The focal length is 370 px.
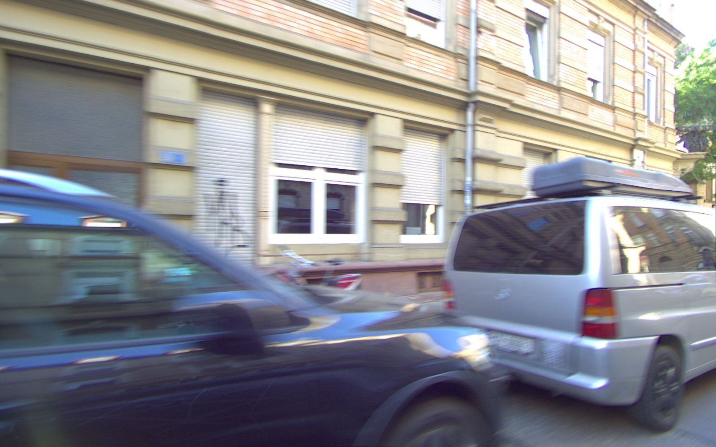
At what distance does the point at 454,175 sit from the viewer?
26.2ft

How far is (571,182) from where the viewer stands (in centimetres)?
321

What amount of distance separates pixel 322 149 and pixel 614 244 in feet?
15.9

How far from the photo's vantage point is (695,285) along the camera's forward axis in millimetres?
3378

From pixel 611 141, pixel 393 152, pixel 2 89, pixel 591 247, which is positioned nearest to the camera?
pixel 591 247

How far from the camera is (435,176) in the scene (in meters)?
8.05

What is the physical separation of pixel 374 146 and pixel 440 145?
2.04 meters

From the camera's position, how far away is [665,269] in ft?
10.3

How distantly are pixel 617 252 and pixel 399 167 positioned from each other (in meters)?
4.81

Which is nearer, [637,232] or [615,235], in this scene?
[615,235]

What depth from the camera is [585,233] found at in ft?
9.23

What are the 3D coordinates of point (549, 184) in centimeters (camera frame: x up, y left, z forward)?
(38, -176, 344)

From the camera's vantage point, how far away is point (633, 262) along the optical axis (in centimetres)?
298

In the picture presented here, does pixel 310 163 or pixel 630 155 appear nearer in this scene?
pixel 310 163

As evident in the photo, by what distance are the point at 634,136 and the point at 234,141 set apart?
1190 cm

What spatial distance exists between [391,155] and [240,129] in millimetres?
2771

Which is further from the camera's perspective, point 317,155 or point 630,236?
point 317,155

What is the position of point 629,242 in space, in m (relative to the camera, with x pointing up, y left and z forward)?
(-0.13, -2.25, 3.07)

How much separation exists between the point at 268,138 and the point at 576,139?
8759 millimetres

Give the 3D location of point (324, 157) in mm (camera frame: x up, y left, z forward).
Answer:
(1198, 648, 6650)

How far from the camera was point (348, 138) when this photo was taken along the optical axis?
6.94 metres

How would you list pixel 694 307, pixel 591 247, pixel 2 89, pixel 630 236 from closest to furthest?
1. pixel 591 247
2. pixel 630 236
3. pixel 694 307
4. pixel 2 89

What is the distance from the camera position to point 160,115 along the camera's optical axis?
503 cm
